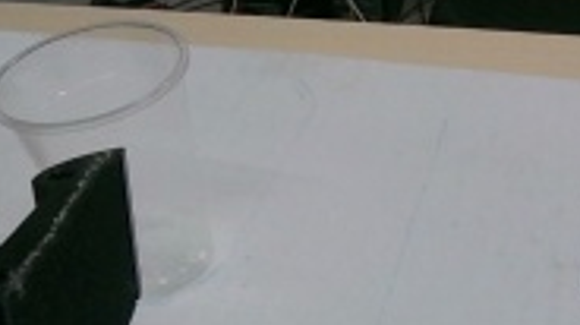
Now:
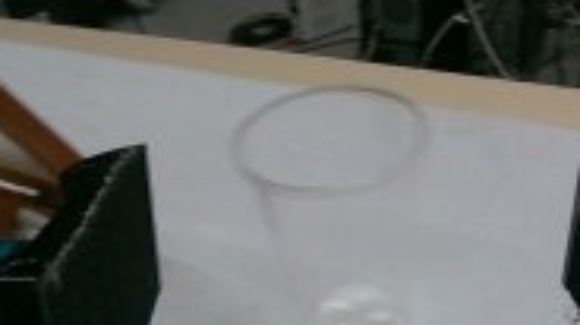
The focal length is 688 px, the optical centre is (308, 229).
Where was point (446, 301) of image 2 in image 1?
[252, 234]
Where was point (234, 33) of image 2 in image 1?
[96, 1]
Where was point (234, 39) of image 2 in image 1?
[96, 8]
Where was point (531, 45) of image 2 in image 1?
out of view
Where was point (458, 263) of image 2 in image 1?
[266, 196]
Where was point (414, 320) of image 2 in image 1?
[221, 255]
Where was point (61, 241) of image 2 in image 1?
on the gripper
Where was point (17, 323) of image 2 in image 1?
on the gripper
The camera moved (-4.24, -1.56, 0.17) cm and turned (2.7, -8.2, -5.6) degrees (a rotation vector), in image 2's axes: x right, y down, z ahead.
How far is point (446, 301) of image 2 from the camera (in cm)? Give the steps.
Same point in image 1: (252, 234)
Lens distortion: small
Without the rotation = (252, 234) rotated by (-2.7, 8.2, 5.6) degrees = (349, 266)
Parallax in x = 349 - 446 = -97 px
Pixels from centre = 349 - 308 = 41 px
Depth = (focal length * move right - pixels from centre * move ahead) / parallax = (688 * (-4.24) - 41 * 0.17) / (-97) = (-2917.12 - 6.97) / (-97) = -2924.09 / (-97) = 30.1 cm
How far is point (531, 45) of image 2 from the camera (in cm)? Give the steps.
Same point in image 1: out of view, so can't triangulate
Estimated depth ≈ 177.4 cm
